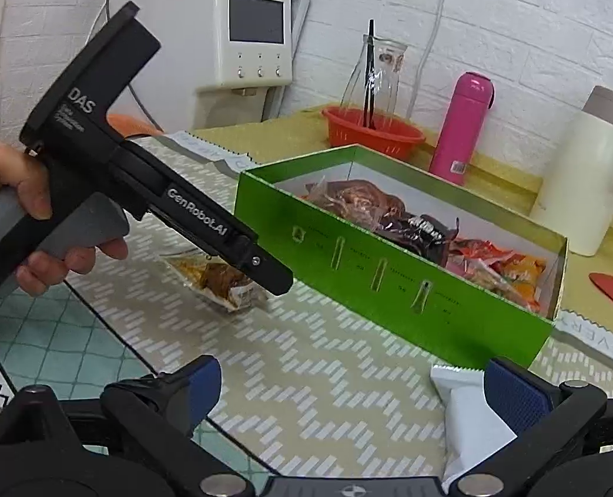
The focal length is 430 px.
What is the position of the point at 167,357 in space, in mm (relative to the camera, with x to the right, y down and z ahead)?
(-91, 70, 267)

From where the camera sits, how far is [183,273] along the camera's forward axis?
0.34m

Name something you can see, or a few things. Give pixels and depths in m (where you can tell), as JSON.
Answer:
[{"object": "green box", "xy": [401, 293], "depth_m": 0.318}, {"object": "brown snack", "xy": [218, 281], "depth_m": 0.313}, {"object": "white packet", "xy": [465, 416], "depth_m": 0.237}, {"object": "water dispenser", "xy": [236, 17]}]

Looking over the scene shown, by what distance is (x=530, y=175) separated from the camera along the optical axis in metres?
0.70

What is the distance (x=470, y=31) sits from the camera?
0.69 metres

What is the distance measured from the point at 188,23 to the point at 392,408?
0.78 metres

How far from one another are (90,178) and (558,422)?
224 millimetres

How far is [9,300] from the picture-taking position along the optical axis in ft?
0.89

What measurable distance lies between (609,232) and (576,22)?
0.38 metres

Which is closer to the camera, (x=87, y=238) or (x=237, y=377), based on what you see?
(x=87, y=238)

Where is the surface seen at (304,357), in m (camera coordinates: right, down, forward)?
(-0.002, 0.075, 0.294)

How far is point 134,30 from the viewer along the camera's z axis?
0.641 ft

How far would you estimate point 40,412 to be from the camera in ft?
0.24

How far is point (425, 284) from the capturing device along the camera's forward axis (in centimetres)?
30.3

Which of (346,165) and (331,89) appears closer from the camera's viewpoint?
(346,165)

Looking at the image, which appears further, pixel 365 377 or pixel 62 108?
pixel 365 377

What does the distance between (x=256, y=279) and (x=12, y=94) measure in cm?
103.0

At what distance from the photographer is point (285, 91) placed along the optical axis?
96.2cm
